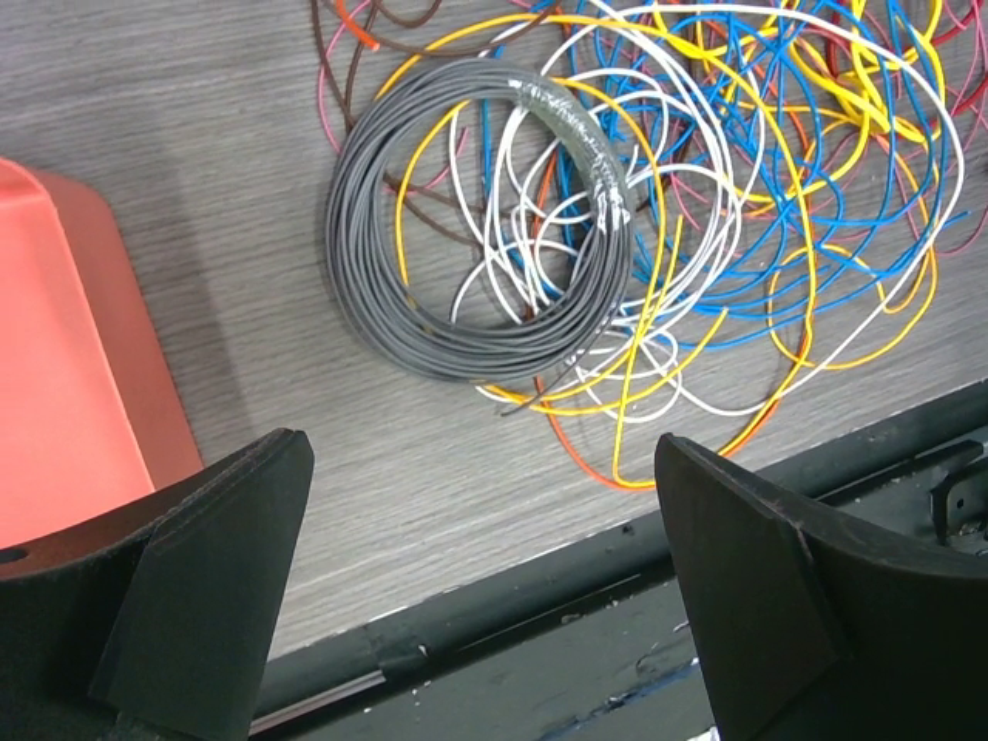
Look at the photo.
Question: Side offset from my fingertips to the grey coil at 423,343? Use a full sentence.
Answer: The lateral shift required before the jaws line up with the grey coil at 423,343 is 2.4cm to the left.

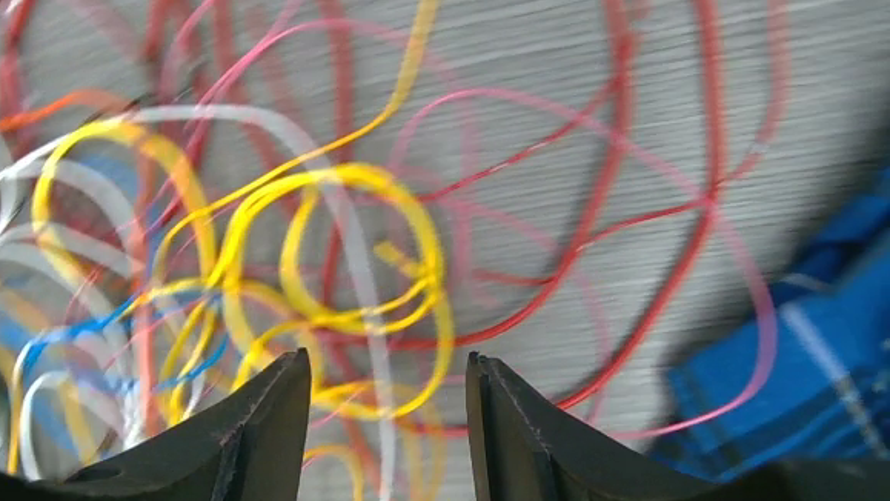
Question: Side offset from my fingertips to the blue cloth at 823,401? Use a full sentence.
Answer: The lateral shift required before the jaws line up with the blue cloth at 823,401 is 12.6cm to the right.

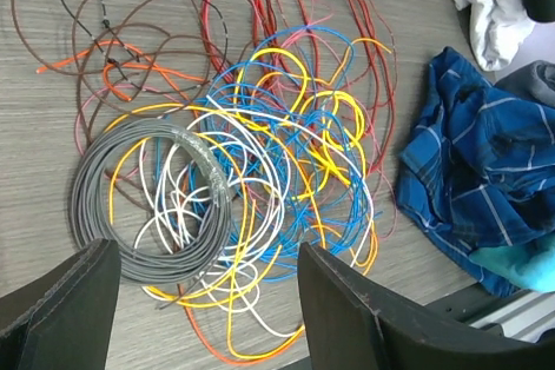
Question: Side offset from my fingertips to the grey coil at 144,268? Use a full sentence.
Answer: The lateral shift required before the jaws line up with the grey coil at 144,268 is 4.7cm to the left.

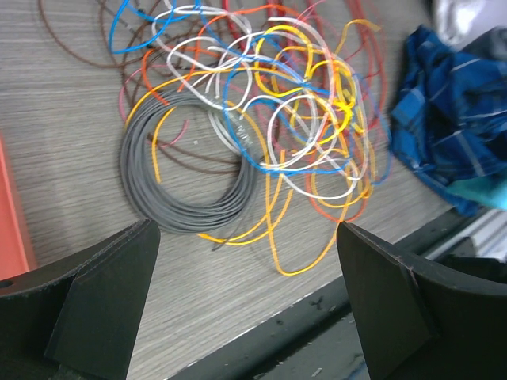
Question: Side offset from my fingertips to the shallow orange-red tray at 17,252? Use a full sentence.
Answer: The lateral shift required before the jaws line up with the shallow orange-red tray at 17,252 is 14.4cm to the left.

